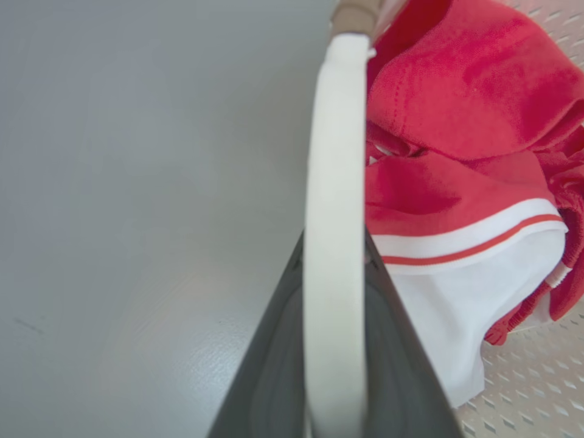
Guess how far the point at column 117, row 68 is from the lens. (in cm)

It's 18.0 centimeters away.

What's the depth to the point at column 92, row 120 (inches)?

Roughly 7.1 inches.

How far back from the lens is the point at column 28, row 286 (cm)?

I'd estimate 18.6 centimeters.

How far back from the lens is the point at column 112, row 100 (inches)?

Roughly 7.1 inches from the viewpoint.

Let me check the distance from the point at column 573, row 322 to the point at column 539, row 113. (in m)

I get 0.173 meters.

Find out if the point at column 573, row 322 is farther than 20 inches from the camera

no

